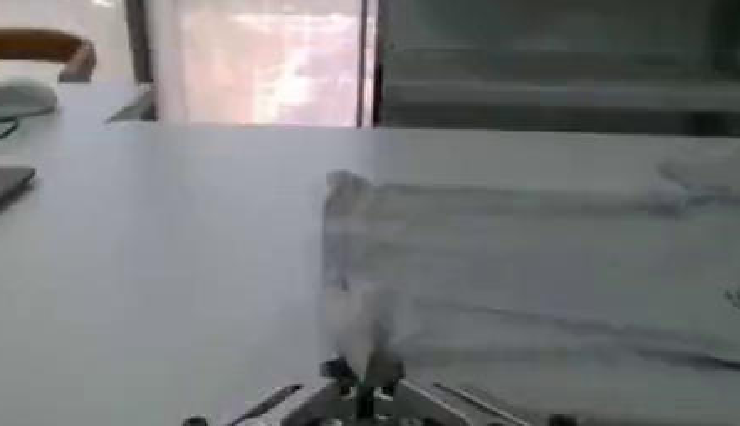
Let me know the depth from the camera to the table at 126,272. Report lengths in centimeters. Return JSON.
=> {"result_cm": 34.4}
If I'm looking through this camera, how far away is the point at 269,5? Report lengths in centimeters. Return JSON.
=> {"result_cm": 166.5}
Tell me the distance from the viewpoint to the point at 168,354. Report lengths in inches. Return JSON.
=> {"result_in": 10.8}
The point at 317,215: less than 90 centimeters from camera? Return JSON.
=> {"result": true}
